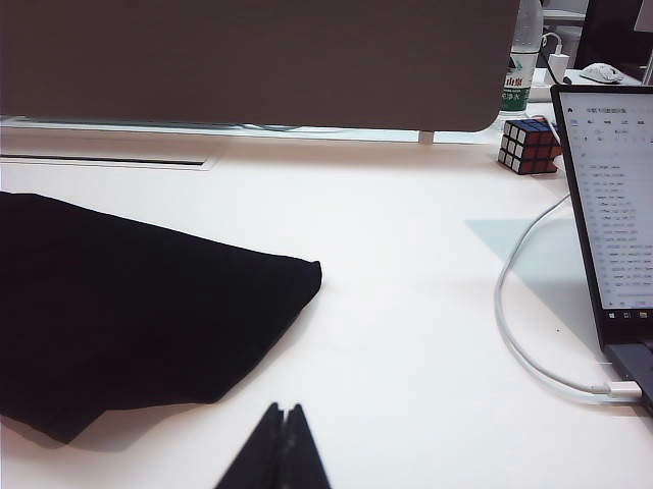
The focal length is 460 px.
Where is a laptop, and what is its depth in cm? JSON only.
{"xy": [610, 204], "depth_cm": 34.9}
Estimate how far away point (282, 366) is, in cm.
31.2
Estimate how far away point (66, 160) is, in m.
0.630
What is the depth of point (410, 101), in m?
0.684
